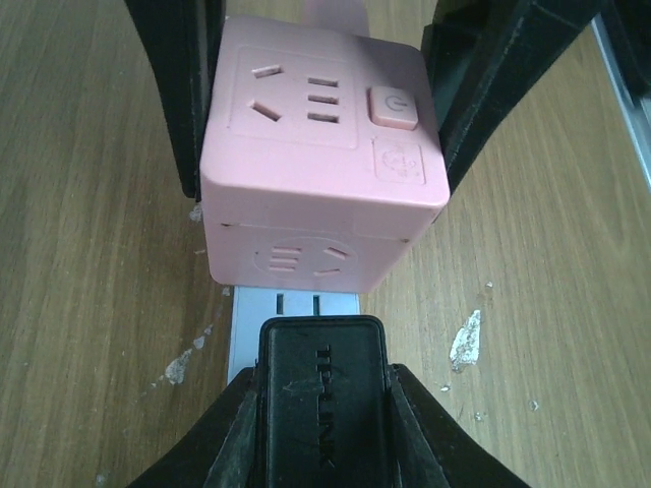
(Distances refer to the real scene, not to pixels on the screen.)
**From pixel <107, 327>, how far is pixel <383, 458>?**
About 13.5 centimetres.

**So how far is pixel <240, 437> from pixel <359, 271>?**
About 6.7 centimetres.

**Is it pixel <383, 458> or pixel <624, 406> that's closer to the camera?**
Pixel <383, 458>.

**Is pixel <311, 331> located more distant from the camera compared to pixel <359, 271>?**
No.

**Estimate how far from the lens pixel <62, 442> is.**
About 13.8 centimetres.

**How far does pixel <107, 327> lie from the point of view of this shot?**
About 15.4 centimetres.

**Please compute the straight-line distance between pixel <311, 331> and pixel <62, 442>.**
About 11.8 centimetres.

